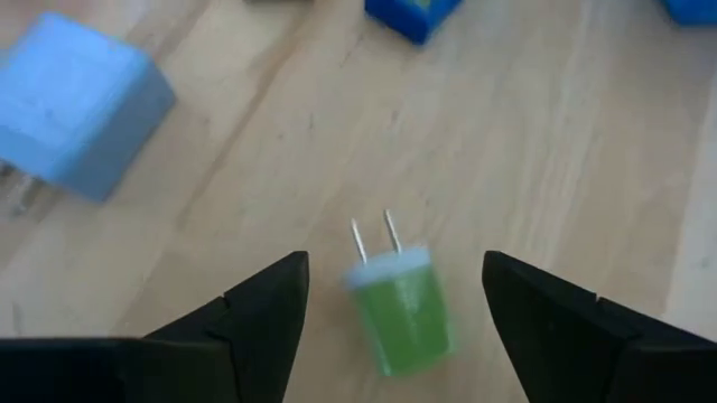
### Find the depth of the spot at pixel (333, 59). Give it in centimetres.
I'd say 16.6 centimetres.

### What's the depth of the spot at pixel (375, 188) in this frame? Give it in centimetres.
The camera is 15.0 centimetres from the spot at pixel (375, 188).

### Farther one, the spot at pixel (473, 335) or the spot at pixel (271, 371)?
The spot at pixel (473, 335) lies farther out.

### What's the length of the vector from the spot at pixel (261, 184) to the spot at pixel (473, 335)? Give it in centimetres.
I'd say 10.1 centimetres.

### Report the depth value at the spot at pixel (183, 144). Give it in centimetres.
About 14.9 centimetres.

